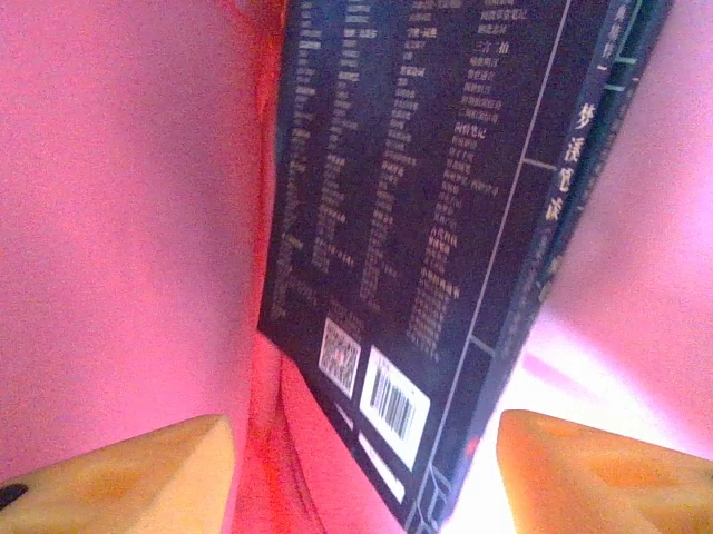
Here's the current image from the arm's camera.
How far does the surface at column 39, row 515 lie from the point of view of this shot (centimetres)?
5.7cm
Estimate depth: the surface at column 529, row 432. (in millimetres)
79mm
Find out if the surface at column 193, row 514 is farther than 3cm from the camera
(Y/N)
Y
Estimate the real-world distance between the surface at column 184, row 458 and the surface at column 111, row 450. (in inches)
0.6in
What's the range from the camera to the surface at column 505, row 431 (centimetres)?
8.9cm
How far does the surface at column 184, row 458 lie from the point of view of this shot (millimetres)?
71mm
